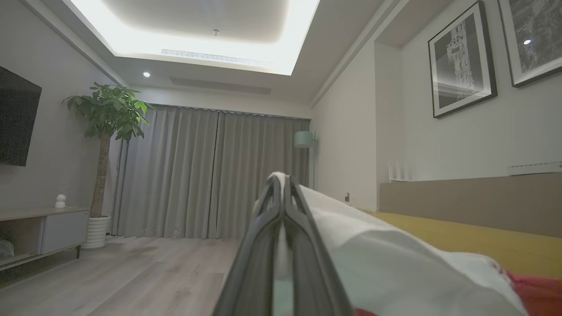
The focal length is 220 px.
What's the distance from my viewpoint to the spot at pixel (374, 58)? 186.1 cm from the camera.
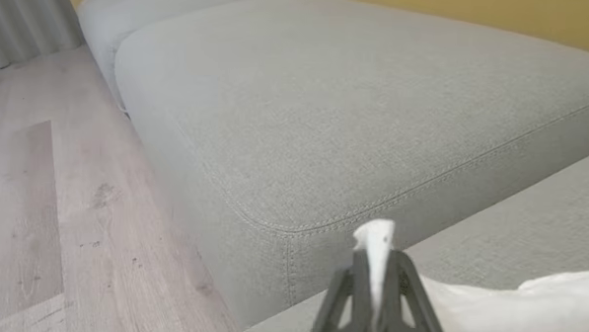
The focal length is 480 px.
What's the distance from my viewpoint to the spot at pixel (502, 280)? 25.7 cm from the camera.
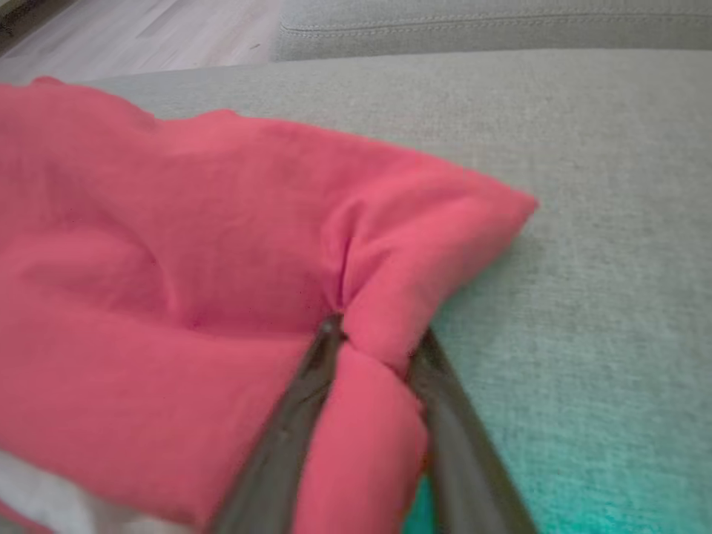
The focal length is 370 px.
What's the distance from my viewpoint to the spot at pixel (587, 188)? 11.5 cm from the camera.
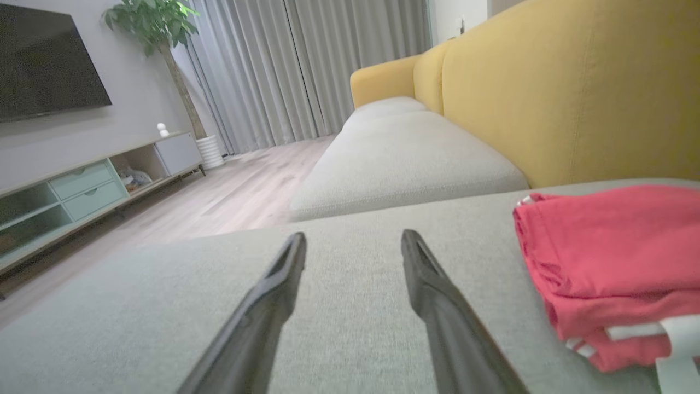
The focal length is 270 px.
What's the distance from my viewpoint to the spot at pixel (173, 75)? 277.4 cm from the camera.
